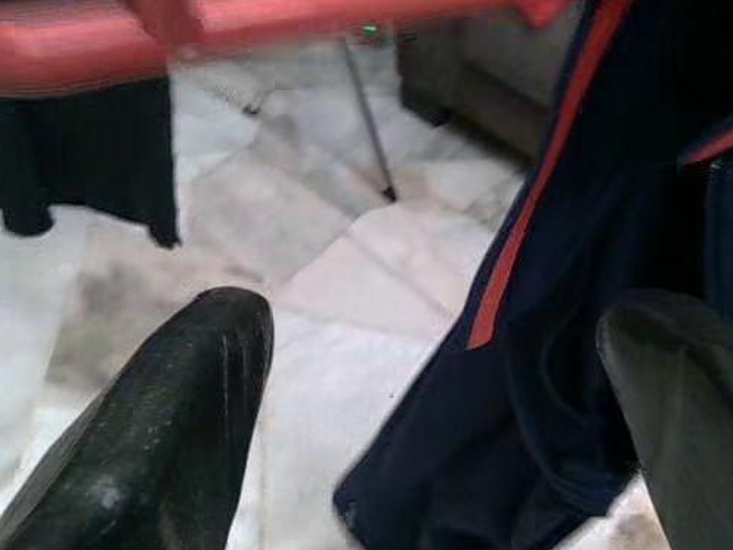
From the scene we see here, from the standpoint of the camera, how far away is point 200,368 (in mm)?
72

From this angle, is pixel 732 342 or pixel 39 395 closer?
pixel 732 342

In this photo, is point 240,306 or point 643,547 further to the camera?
point 643,547

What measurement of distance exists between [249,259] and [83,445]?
1.049 m

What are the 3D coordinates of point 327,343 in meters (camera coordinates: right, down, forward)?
(-0.064, 0.113, 0.987)

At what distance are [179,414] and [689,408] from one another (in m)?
0.061

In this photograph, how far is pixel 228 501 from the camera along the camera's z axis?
8.0cm

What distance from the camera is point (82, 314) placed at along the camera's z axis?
3.166ft

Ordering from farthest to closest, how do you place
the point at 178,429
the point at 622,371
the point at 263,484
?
the point at 263,484 → the point at 622,371 → the point at 178,429

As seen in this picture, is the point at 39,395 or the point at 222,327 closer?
the point at 222,327

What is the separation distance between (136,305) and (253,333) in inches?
38.15

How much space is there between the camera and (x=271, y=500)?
0.806 meters

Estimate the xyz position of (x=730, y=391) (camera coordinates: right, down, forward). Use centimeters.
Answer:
(4.2, 1.3, 6.5)

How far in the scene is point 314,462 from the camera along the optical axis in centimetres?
84.9

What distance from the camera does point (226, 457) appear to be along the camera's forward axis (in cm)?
7.8

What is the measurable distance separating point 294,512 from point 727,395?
0.808 m

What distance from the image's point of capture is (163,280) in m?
1.031

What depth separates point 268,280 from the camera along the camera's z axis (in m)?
1.061

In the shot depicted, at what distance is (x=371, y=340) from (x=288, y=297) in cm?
16.5

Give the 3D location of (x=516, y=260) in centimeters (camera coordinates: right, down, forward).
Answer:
(6.2, -0.6, 24.2)

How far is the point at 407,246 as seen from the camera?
3.836ft

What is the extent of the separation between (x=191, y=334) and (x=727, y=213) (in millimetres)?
171

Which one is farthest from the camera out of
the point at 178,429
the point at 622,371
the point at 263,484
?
the point at 263,484
